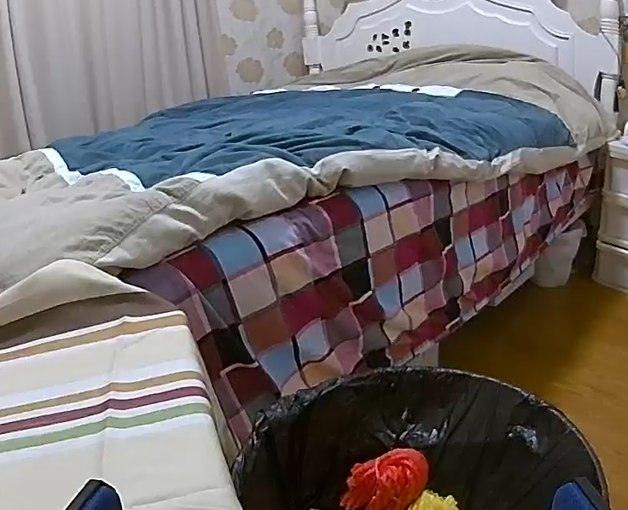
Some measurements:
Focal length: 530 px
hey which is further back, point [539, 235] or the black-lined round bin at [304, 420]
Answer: It would be point [539, 235].
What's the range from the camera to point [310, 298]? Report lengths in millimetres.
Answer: Somewhere near 769 mm.
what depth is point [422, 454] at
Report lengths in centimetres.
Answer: That's 43.2 cm.
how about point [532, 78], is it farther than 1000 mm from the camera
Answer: yes
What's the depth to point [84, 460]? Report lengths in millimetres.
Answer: It's about 284 mm away.
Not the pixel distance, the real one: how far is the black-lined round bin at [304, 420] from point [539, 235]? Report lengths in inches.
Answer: Somewhere around 46.1 in.
